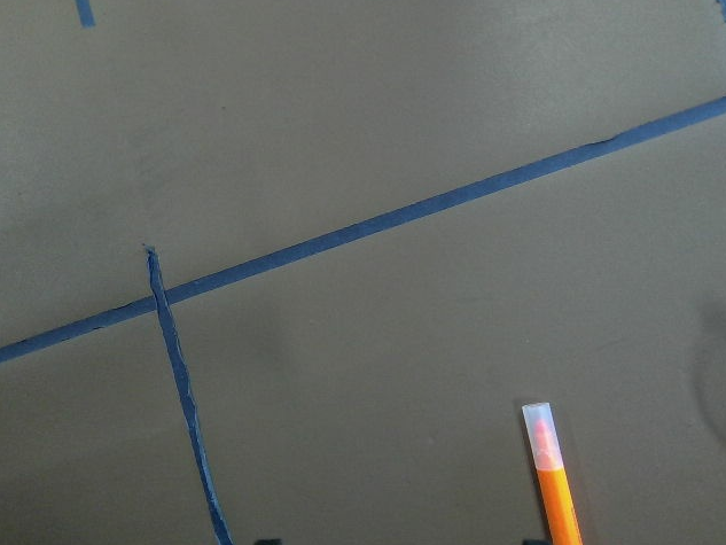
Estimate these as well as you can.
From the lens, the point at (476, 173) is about 33.7 centimetres away.
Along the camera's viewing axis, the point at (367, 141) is 34.9 centimetres out.
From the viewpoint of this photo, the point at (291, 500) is 32.9 centimetres away.
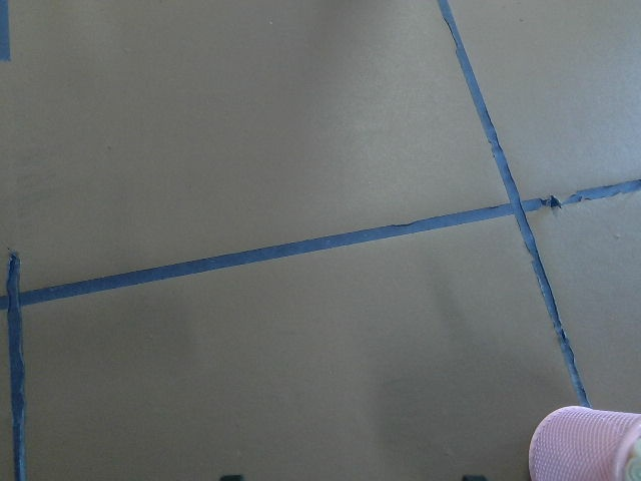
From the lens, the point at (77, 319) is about 33.8 centimetres away.
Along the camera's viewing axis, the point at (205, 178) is 37.8 centimetres out.
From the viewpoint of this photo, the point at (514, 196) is 40.1 centimetres away.
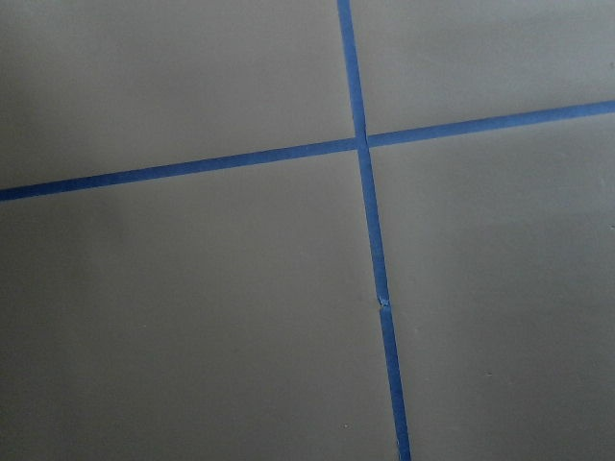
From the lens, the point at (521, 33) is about 35.8 centimetres away.
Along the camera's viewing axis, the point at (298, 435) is 37.7 centimetres out.
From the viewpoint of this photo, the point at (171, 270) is 37.7 centimetres away.
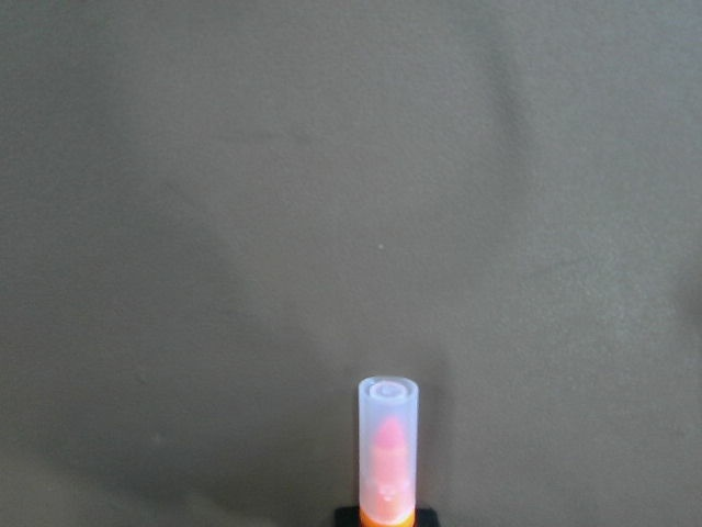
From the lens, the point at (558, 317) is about 13.7 centimetres away.
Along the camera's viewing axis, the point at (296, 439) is 14.6 centimetres out.
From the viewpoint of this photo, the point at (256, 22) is 12.0 centimetres away.
